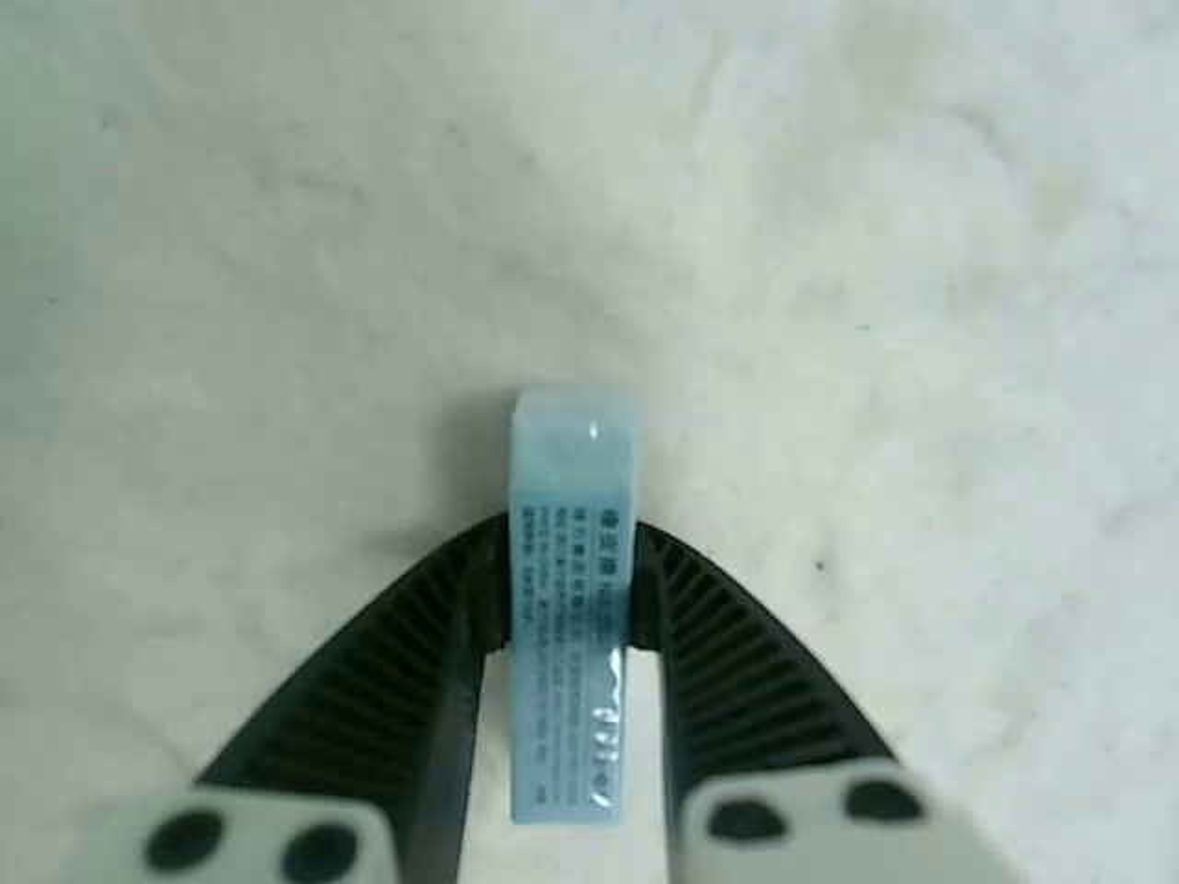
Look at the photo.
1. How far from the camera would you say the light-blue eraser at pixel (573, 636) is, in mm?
116 mm
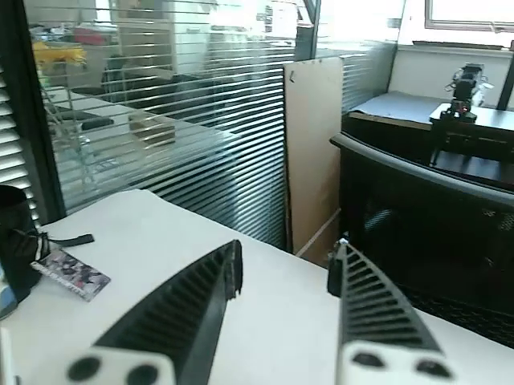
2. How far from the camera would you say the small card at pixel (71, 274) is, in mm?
529 mm
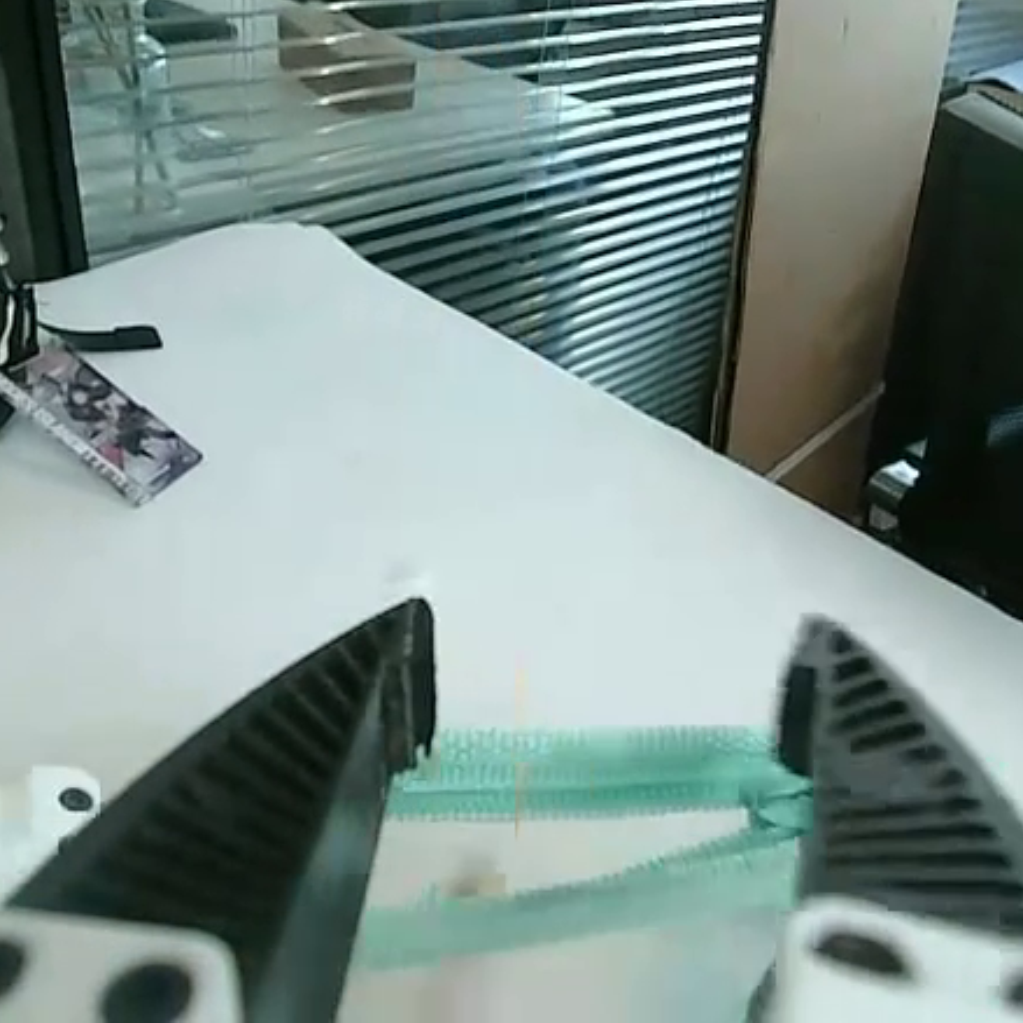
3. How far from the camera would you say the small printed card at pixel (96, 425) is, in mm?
519 mm
